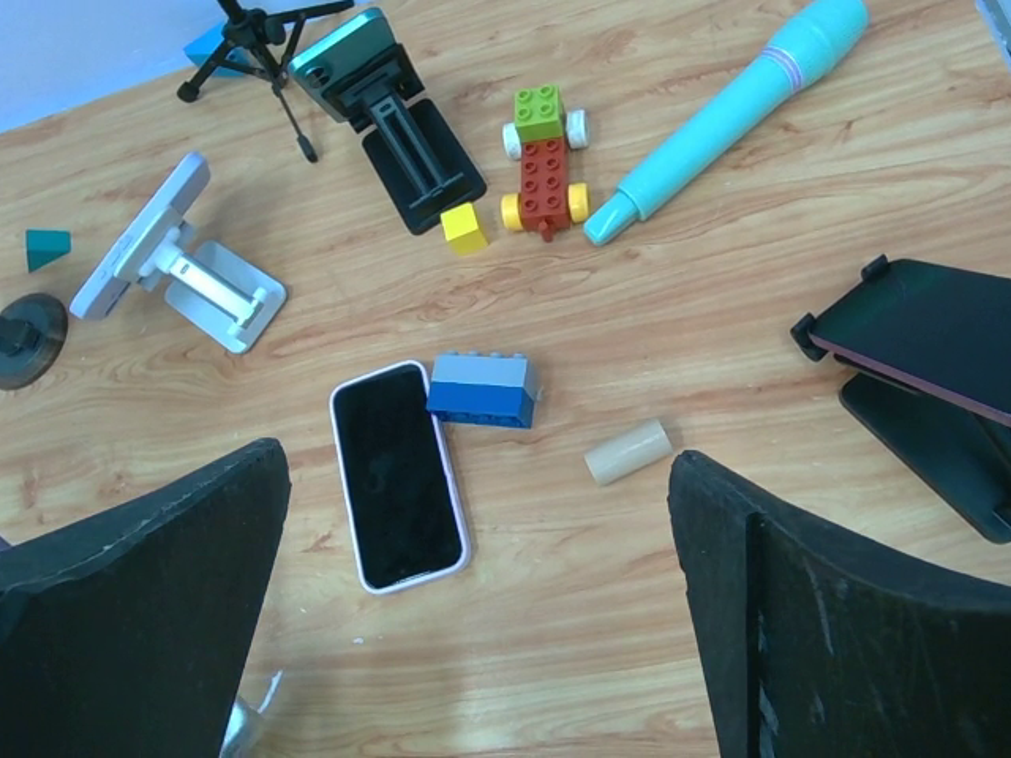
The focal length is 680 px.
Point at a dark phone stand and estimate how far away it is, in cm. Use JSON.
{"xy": [427, 172], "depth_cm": 50.7}
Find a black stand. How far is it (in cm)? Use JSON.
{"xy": [27, 332], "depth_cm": 59.4}
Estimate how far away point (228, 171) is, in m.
0.62
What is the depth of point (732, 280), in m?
0.45
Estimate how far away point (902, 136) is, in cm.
44.5
